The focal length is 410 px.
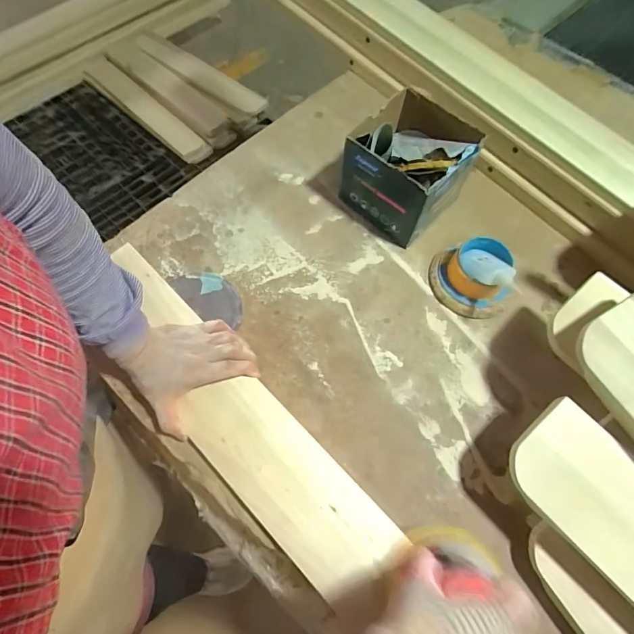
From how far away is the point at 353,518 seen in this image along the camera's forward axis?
43.1 cm

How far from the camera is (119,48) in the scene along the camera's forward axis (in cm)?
155.8

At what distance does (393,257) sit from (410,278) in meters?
0.039

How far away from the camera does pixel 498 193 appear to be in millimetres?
644

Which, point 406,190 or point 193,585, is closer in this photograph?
point 406,190

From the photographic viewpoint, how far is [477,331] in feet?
1.777

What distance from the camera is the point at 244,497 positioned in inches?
17.61

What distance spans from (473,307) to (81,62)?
1776mm

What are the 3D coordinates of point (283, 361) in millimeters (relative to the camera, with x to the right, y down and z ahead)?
(-42, 56, 520)

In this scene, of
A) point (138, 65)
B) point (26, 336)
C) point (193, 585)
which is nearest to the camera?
point (26, 336)

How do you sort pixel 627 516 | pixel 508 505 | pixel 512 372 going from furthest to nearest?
1. pixel 512 372
2. pixel 508 505
3. pixel 627 516

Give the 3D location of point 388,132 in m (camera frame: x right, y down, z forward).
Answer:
(0.088, -0.225, 0.506)

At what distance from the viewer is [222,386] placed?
47.9 cm

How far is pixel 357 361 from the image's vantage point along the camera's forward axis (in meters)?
0.519

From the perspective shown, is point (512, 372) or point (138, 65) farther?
point (138, 65)

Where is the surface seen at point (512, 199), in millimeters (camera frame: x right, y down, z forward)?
(303, -182, 641)

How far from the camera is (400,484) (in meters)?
0.461

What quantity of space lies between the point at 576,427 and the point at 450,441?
0.435 ft

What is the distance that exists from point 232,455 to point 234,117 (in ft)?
4.545

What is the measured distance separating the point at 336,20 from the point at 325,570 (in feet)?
2.749

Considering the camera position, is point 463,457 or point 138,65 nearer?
point 463,457

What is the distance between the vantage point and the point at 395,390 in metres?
0.506

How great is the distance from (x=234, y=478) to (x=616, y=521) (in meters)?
0.376
